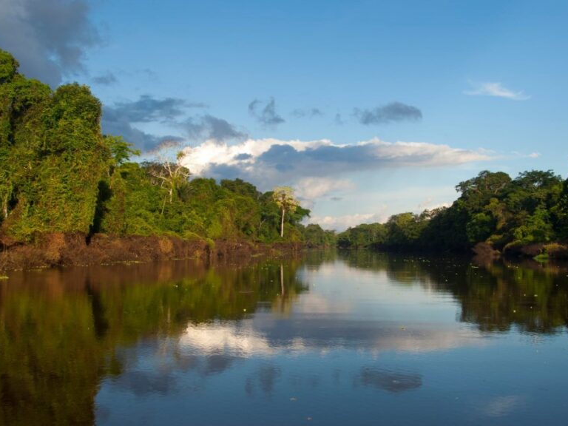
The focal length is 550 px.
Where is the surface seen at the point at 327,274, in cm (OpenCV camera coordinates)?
(291, 414, 3655)

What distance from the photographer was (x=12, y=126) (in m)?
42.7

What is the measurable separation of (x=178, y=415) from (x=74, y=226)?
33.7m

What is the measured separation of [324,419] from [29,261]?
29834mm

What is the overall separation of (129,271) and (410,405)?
94.8ft

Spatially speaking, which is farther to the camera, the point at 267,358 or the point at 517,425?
the point at 267,358

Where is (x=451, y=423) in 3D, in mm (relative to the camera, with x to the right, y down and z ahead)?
(2180, 2738, 7015)

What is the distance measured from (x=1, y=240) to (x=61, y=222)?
462 centimetres

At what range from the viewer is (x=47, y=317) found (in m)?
15.2

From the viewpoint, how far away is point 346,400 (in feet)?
26.3

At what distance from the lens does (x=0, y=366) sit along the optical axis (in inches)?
389

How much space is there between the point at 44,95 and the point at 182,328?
117ft

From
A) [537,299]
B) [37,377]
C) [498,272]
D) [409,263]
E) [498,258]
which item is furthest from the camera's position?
[498,258]

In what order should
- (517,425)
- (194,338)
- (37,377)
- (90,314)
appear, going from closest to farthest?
(517,425), (37,377), (194,338), (90,314)

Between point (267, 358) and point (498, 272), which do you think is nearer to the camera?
point (267, 358)

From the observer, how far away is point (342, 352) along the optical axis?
37.1ft

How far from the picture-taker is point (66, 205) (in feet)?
123

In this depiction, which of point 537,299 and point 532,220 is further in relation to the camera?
point 532,220

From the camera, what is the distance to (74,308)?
55.7 feet

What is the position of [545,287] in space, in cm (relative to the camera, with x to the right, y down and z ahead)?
(1229, 350, 2512)

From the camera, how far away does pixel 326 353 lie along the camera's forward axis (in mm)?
11133

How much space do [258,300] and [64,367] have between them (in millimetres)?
10890

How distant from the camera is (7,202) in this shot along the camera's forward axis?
119ft
